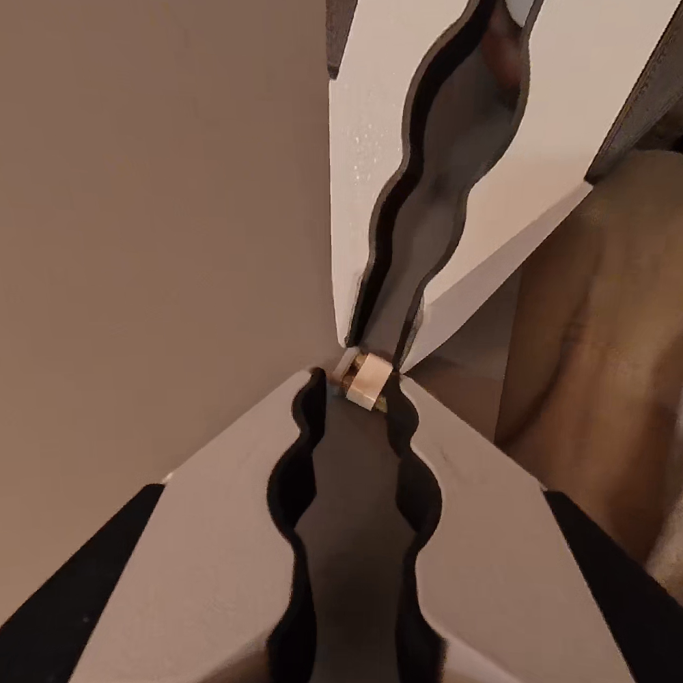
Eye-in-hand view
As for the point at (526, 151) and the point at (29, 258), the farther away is the point at (29, 258).
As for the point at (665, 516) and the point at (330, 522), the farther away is the point at (665, 516).
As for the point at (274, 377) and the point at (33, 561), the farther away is the point at (274, 377).
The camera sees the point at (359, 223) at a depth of 144 mm.
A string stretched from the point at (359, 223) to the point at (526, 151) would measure 41 mm.
